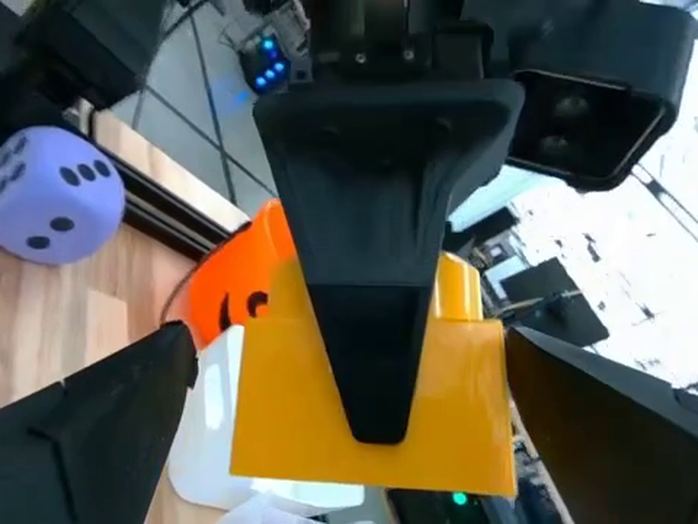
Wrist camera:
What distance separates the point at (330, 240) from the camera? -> 11.1 cm
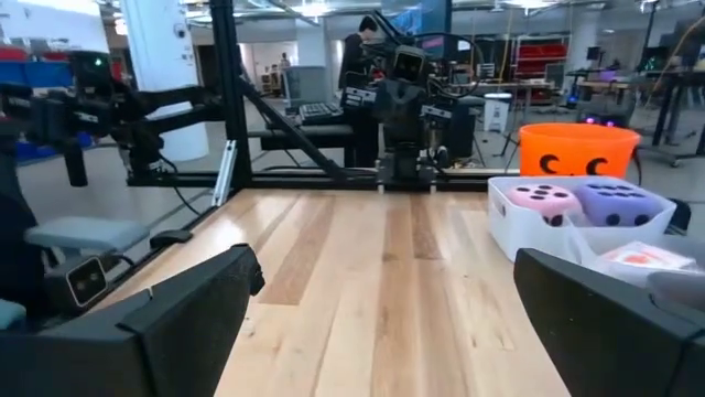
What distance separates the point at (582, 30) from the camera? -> 410.5 cm
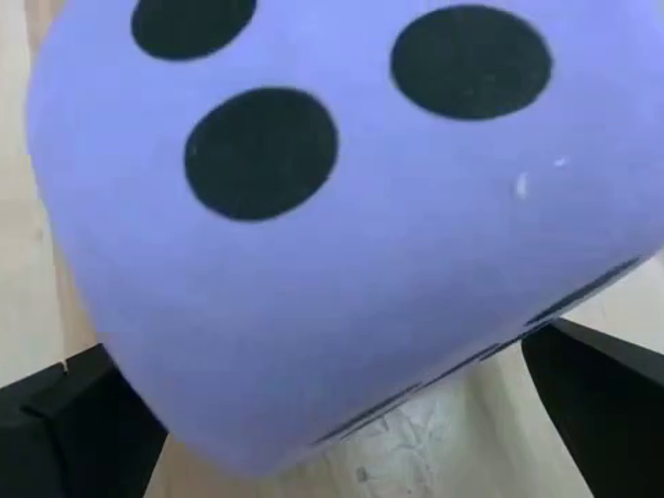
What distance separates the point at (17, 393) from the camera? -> 6.3 cm
